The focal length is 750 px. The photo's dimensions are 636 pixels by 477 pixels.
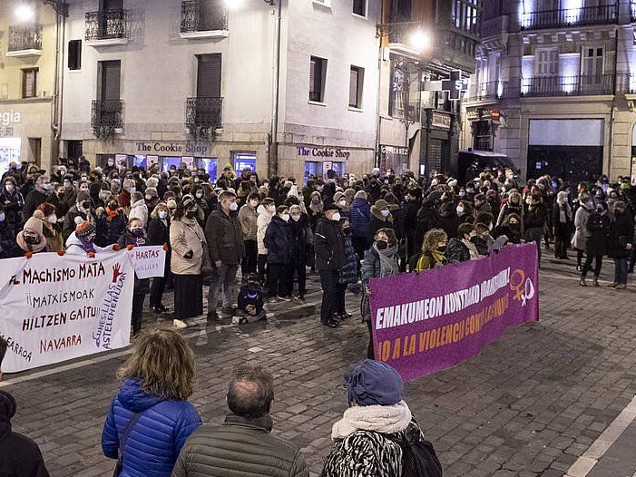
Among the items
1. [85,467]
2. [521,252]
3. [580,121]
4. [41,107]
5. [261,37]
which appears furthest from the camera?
[580,121]

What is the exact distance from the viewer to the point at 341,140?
29.3 metres

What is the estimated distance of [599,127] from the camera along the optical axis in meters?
40.6

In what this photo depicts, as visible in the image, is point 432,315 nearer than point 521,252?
Yes

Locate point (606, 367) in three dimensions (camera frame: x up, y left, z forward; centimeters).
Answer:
(-172, -386, 1036)

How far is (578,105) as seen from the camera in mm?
41031

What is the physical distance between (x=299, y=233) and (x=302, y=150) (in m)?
13.7

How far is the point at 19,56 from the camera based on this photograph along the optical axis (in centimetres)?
3243

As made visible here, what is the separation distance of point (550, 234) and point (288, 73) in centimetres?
1033

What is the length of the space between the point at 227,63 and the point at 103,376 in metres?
19.9

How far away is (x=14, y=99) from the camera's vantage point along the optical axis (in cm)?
3262

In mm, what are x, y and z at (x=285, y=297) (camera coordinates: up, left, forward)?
(-1113, 624, 14233)

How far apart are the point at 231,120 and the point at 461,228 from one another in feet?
54.7

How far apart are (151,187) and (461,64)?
23185mm

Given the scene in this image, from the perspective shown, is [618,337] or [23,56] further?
[23,56]

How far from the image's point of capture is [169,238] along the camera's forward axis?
11740mm

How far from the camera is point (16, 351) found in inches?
341

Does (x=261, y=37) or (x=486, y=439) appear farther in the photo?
(x=261, y=37)

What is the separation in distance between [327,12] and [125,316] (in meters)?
20.4

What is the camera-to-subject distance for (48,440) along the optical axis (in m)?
6.91

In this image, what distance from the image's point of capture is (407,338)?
342 inches

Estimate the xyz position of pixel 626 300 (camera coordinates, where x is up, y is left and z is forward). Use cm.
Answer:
(-122, -611, 1529)

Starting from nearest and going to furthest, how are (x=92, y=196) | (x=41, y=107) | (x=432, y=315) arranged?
(x=432, y=315) < (x=92, y=196) < (x=41, y=107)
